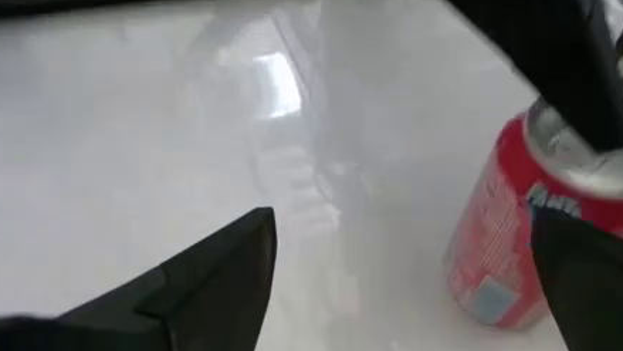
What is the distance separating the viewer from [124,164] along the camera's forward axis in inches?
12.62

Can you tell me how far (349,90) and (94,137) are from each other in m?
0.189

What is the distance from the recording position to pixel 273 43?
1.339ft

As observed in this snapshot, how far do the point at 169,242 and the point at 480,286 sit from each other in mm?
178

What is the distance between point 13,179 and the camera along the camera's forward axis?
0.314 m

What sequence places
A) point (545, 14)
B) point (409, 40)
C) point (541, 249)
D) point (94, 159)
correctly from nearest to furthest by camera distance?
1. point (541, 249)
2. point (545, 14)
3. point (94, 159)
4. point (409, 40)

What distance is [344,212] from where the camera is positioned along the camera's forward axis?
0.302 meters

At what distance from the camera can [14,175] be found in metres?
0.315

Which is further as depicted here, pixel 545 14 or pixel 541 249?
pixel 545 14

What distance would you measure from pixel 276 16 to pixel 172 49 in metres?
0.100

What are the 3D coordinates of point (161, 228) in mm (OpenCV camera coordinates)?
(-89, 31, 289)

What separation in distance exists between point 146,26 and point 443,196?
295mm

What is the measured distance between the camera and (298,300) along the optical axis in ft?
0.892

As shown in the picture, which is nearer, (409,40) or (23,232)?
(23,232)

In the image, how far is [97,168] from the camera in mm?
319

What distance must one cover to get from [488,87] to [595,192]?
0.235 m

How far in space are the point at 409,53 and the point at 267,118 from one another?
0.148m

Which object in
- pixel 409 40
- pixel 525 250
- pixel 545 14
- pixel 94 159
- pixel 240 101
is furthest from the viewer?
pixel 409 40

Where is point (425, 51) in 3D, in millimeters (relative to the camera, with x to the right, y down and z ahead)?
(103, -111, 405)

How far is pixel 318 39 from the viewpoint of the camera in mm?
415

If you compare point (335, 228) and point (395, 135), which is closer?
point (335, 228)

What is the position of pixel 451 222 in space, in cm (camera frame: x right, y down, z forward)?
(9.3, 3.1, 29.8)

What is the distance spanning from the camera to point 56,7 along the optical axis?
41.6cm
